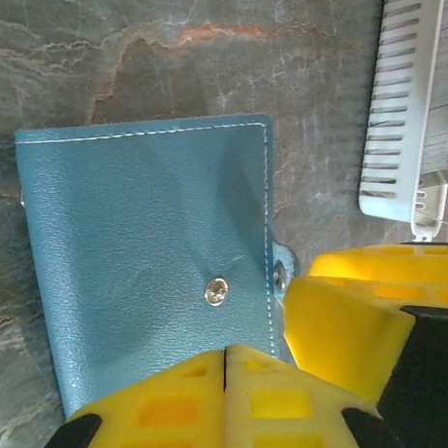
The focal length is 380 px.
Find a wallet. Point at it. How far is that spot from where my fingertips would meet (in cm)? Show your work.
Where the fingertips would meet: at (231, 366), depth: about 9.4 cm
Wallet: at (150, 213), depth: about 9.8 cm
Forward = object depth - fingertip depth = 9.8 - 9.4 = 0.4 cm
Right of the fingertips: about -2.1 cm
Down from the fingertips: about -3.8 cm
Distance = sqrt(forward^2 + right^2 + down^2) = sqrt(0.4^2 + (-2.1)^2 + (-3.8)^2) = 4.4 cm
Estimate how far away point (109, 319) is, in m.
0.10
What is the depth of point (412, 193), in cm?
24.5
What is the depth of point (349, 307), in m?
0.08
